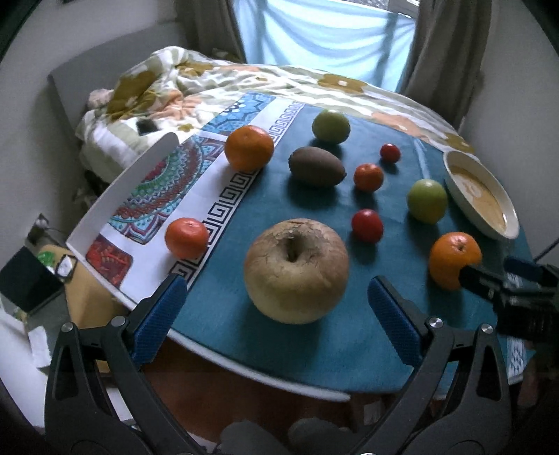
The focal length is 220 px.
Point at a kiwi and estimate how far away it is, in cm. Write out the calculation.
Pixel: (313, 166)
Edge pixels: (289, 156), (343, 178)
Size in the image = √((343 − 289)² + (178 − 156)²) = 58 px
True size ≈ 6.4 cm
Distance = focal length × true size / size in the image = 220 × 6.4 / 58 = 24.3 cm
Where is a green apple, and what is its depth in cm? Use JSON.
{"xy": [428, 201], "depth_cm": 19.1}
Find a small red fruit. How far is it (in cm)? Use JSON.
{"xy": [367, 226], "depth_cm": 18.7}
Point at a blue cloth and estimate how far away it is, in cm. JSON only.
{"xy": [350, 40], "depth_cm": 107.9}
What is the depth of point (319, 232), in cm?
13.4
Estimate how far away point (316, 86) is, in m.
0.959
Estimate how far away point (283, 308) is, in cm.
11.7
